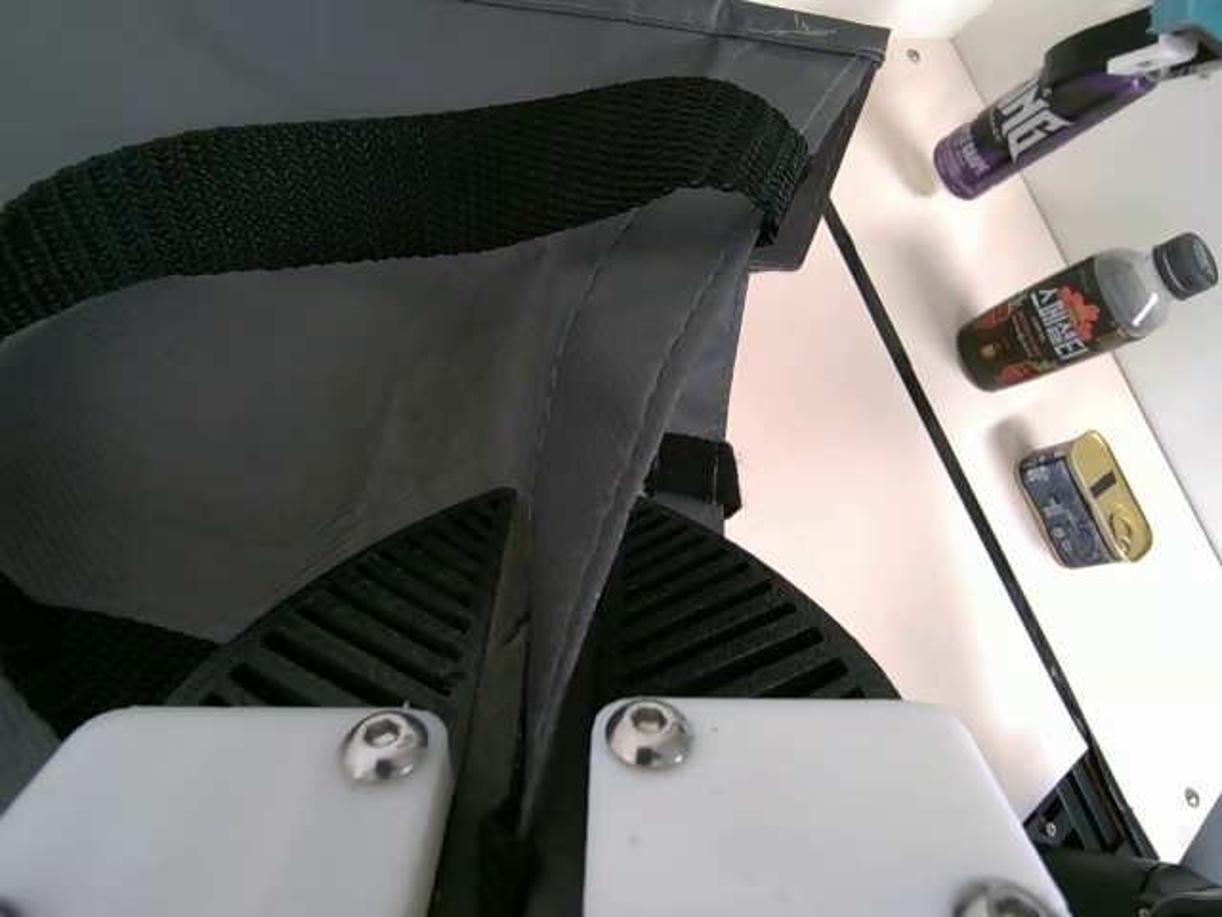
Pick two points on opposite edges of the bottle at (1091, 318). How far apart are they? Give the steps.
True span ≈ 6.2 cm
Edges: (1072, 268), (1104, 352)
Apparent span = √((1104 − 1072)² + (352 − 268)²) = 90 px
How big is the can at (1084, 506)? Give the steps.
True span ≈ 9.3 cm
Edges: (1055, 447), (1113, 563)
Apparent span = √((1113 − 1055)² + (563 − 447)²) = 130 px
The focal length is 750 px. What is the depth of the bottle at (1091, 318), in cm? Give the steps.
Depth = focal length × true span ÷ apparent span = 750 × 6.2 ÷ 90 = 51.7 cm
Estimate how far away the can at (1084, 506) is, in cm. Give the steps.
Depth = focal length × true span ÷ apparent span = 750 × 9.3 ÷ 130 = 53.7 cm
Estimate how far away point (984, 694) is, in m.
0.49
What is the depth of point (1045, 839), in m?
0.48
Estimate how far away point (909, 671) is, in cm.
46.7
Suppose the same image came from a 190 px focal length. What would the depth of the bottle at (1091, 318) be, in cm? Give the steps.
Depth = focal length × true span ÷ apparent span = 190 × 6.2 ÷ 90 = 13.1 cm
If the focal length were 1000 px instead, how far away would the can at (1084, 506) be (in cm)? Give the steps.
Depth = focal length × true span ÷ apparent span = 1000 × 9.3 ÷ 130 = 71.5 cm
